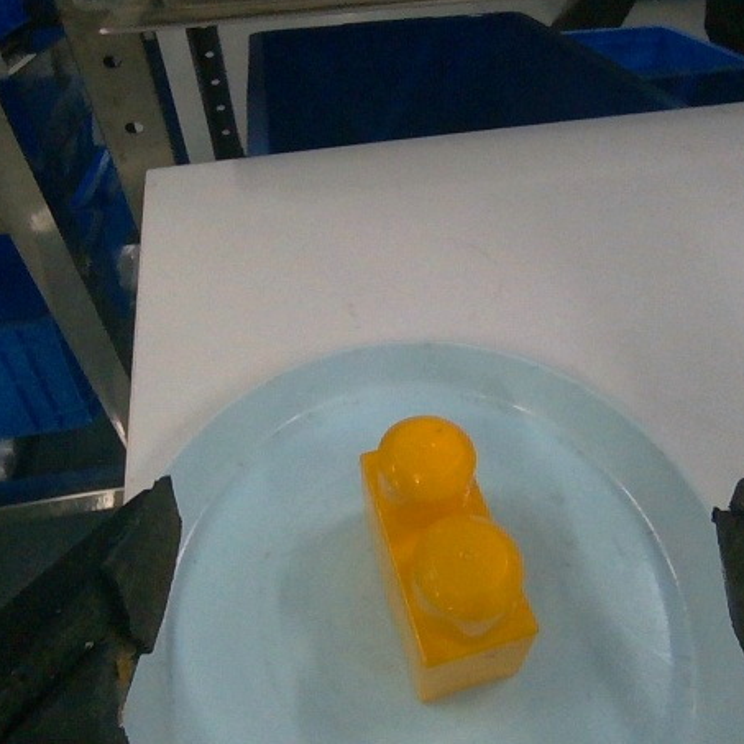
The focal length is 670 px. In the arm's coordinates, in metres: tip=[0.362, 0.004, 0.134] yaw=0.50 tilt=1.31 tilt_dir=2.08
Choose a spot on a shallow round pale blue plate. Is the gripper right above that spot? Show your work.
Shallow round pale blue plate: pixel (278, 649)
Going straight down, the gripper lands at: (432, 690)
Error right in the image ≈ -0.043 m
Error up in the image ≈ 0.022 m
Image right, in the arm's axes = (cos(yaw), sin(yaw)) = (cos(0.50), sin(0.50)) = (0.878, 0.479)
Image up, in the arm's axes = (-sin(yaw), cos(yaw)) = (-0.479, 0.878)
Move = error right × image right + error up × image up = -0.043 × (0.878, 0.479) + 0.022 × (-0.479, 0.878) = (-0.048, -0.001) m
New position = tip + move = (0.362, 0.004) + (-0.048, -0.001) = (0.314, 0.003) m
Distance to move = √((-0.048)² + (-0.001)²) = 0.048 m
Lined up (within 0.02 m)? 0.048 ≥ 0.02, so no
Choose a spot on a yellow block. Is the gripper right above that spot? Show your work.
Yellow block: pixel (452, 567)
Going straight down, the gripper lands at: (432, 690)
Error right in the image ≈ 0.006 m
Error up in the image ≈ 0.019 m
Image right, in the arm's axes = (cos(yaw), sin(yaw)) = (cos(0.50), sin(0.50)) = (0.878, 0.479)
Image up, in the arm's axes = (-sin(yaw), cos(yaw)) = (-0.479, 0.878)
Move = error right × image right + error up × image up = 0.006 × (0.878, 0.479) + 0.019 × (-0.479, 0.878) = (-0.004, 0.020) m
New position = tip + move = (0.362, 0.004) + (-0.004, 0.020) = (0.358, 0.024) m
Distance to move = √((-0.004)² + 0.020²) = 0.02040 m
Lined up (within 0.02 m)? 0.02040 ≥ 0.02, so no
